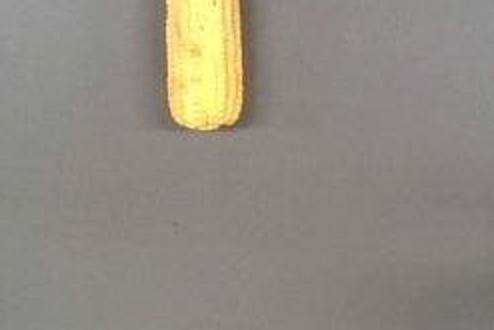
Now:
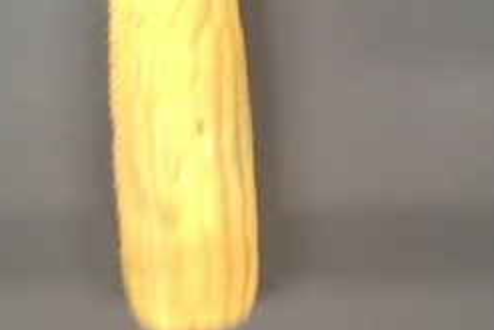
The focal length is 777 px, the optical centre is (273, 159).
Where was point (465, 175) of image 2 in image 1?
[358, 51]
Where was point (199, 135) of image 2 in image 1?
[213, 5]
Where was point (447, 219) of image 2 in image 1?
[349, 77]
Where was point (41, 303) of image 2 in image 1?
[115, 128]
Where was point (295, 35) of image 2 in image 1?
out of view
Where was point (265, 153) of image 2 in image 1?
[247, 37]
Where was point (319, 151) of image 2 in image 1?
[277, 36]
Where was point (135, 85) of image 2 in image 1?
out of view
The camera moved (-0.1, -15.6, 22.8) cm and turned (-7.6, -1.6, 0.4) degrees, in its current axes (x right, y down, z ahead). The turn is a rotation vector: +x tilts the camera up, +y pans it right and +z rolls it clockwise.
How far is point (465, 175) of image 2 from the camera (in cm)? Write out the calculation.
In image 1: (358, 51)
Lens distortion: small
With the camera's turn undone = (358, 51) rotated by (7.6, 1.6, -0.4) degrees = (382, -58)
Disparity in y = -58 - 175 = -233 px
Pixels from centre = -58 - 159 = -217 px
Depth = (focal length * move down - pixels from centre * move ahead) / disparity = (777 * (-15.6) - (-217) * 22.8) / (-233) = (-12121.2 - (-4947.6)) / (-233) = -7173.6 / (-233) = 30.8 cm
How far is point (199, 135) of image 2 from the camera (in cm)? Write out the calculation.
In image 1: (213, 5)
Lens distortion: small
With the camera's turn undone = (213, 5) rotated by (7.6, 1.6, -0.4) degrees = (232, -105)
Disparity in y = -105 - 135 = -240 px
Pixels from centre = -105 - 159 = -264 px
Depth = (focal length * move down - pixels from centre * move ahead) / disparity = (777 * (-15.6) - (-264) * 22.8) / (-240) = (-12121.2 - (-6019.2)) / (-240) = -6102 / (-240) = 25.4 cm
